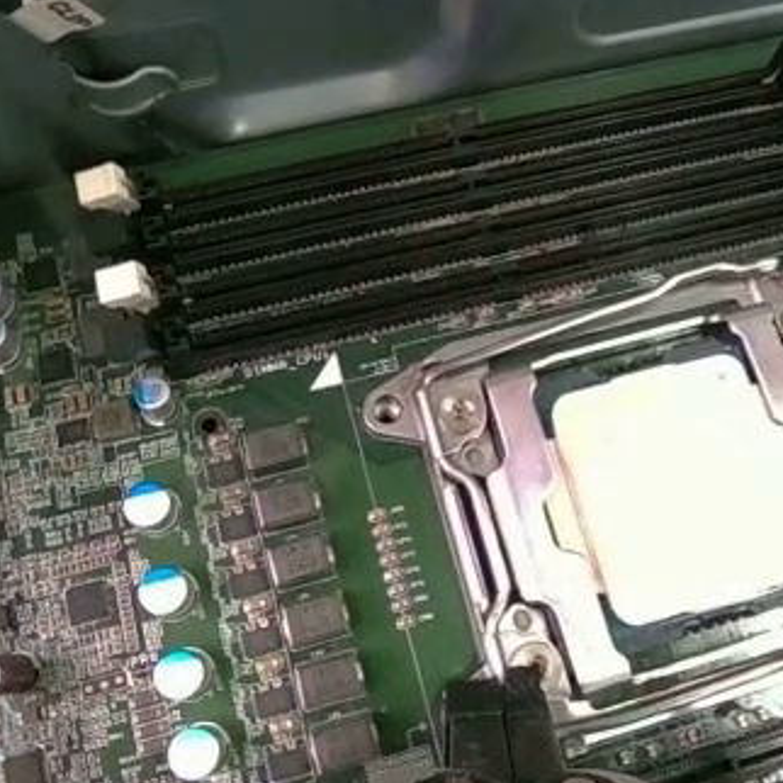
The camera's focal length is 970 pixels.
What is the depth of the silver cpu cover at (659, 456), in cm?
17.6
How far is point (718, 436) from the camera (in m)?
0.176
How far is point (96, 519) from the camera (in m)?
0.171
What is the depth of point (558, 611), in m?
0.166
